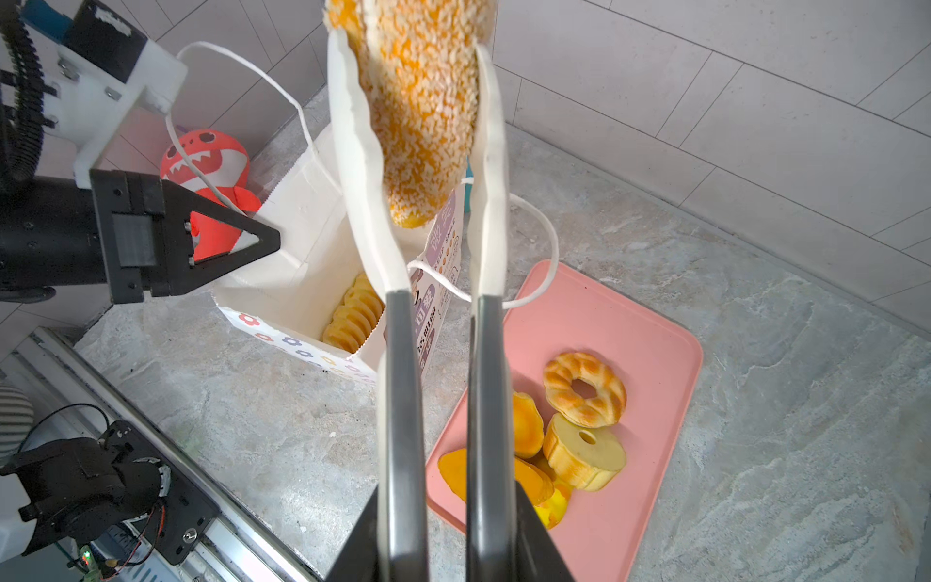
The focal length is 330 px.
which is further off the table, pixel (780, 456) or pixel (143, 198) pixel (143, 198)
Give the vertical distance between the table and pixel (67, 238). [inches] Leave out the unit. 12.9
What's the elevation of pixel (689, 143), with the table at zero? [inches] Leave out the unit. 3.2
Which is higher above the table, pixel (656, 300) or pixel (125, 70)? pixel (125, 70)
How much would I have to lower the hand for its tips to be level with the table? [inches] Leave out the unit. 14.7
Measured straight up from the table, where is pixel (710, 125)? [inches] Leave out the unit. 4.5
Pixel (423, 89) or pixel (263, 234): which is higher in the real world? pixel (423, 89)
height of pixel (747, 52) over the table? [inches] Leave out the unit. 7.8
